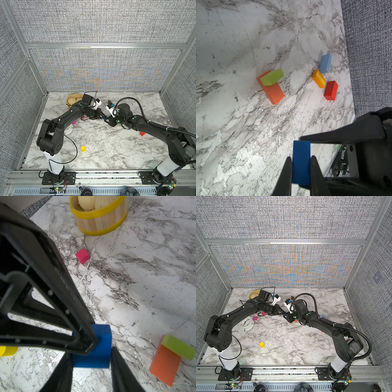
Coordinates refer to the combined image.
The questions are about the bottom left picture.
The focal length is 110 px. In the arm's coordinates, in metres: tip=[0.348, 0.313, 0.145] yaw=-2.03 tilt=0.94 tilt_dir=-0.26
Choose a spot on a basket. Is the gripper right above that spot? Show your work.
Basket: at (99, 221)
Where the gripper would land: (91, 352)
Offset right in the image ≈ 0.003 m
Offset up in the image ≈ 0.278 m
Image right, in the arm's axes = (cos(yaw), sin(yaw)) = (cos(-2.03), sin(-2.03)) = (-0.443, -0.896)
Image up, in the arm's axes = (-sin(yaw), cos(yaw)) = (0.896, -0.443)
Move = offset right * image right + offset up * image up = 0.003 * (-0.443, -0.896) + 0.278 * (0.896, -0.443) = (0.248, -0.126) m
Target = tip + move = (0.348, 0.313) + (0.248, -0.126) = (0.596, 0.187) m
Length of the move = sqrt(0.248^2 + (-0.126)^2) = 0.278 m
Lined up (within 0.02 m)? 0.278 >= 0.02, so no
